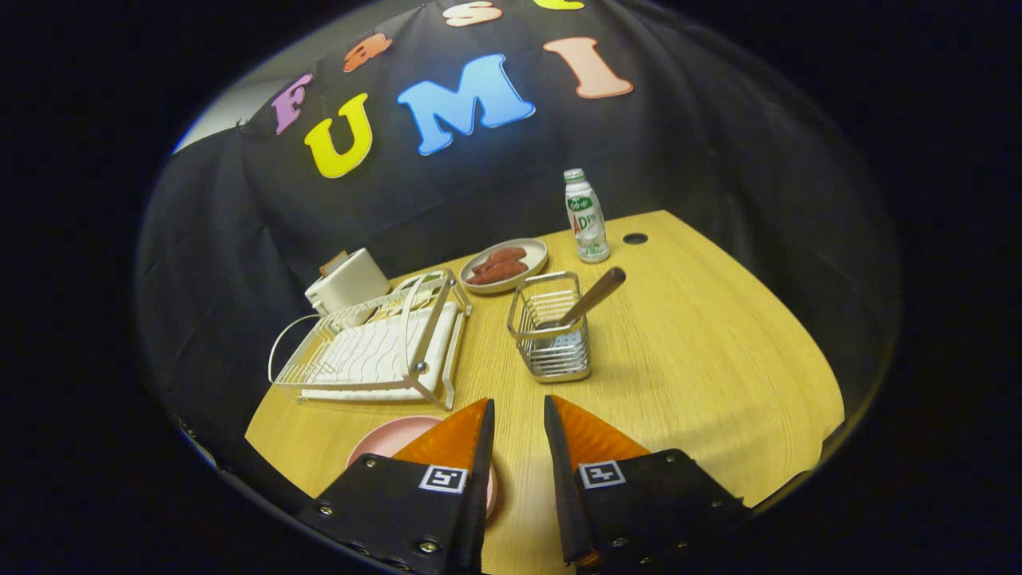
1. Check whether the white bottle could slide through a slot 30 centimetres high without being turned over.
Yes.
